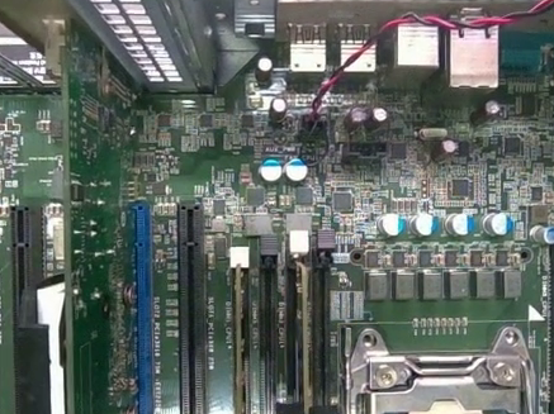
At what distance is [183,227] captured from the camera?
7.30 inches

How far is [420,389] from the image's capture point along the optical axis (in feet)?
0.612

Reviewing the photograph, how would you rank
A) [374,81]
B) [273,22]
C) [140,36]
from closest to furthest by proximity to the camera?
[140,36] < [273,22] < [374,81]

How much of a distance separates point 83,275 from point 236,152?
8.4cm

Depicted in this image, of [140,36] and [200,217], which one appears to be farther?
[200,217]

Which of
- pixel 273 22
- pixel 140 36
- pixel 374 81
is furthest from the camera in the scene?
pixel 374 81

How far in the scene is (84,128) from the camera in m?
0.130

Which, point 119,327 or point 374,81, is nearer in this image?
point 119,327

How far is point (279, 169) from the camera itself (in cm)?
18.4

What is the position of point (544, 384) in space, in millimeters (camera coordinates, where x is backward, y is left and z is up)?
(-194, -106, -70)

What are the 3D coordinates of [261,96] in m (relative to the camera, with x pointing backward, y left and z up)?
(-0.195, 0.006, 0.042)

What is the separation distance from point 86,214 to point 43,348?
0.035 m

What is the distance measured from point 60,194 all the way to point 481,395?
0.582 ft

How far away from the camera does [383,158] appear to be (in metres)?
0.195

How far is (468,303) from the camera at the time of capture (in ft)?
0.637

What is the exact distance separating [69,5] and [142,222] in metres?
0.084

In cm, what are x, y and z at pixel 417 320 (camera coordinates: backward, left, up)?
(-19.3, -5.5, -4.4)

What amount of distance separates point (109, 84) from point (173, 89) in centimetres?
4.1

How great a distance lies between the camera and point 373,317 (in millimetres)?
193

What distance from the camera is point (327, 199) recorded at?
19.4 cm

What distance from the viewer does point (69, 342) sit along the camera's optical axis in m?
0.120

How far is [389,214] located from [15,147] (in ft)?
0.470

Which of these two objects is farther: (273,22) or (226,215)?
(226,215)
